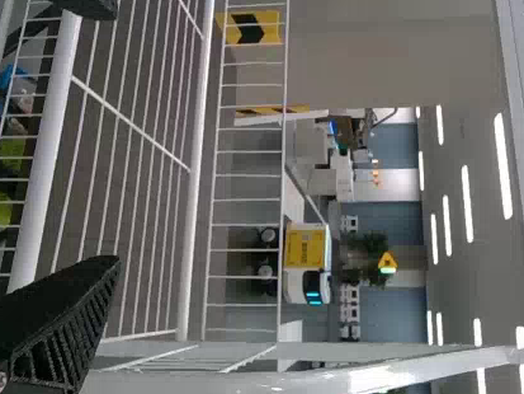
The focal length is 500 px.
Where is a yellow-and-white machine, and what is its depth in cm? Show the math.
Pixel: (308, 240)
Endpoints: (307, 224), (307, 304)
Size in pixels = 304 − 224 = 80 px
Actual size ≈ 74.9 cm
Distance from the camera = focal length × actual size ÷ size in pixels = 500 × 74.9 ÷ 80 = 468.1 cm
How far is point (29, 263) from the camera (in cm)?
27.4
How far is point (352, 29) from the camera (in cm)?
178.2
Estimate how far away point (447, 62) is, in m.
2.003
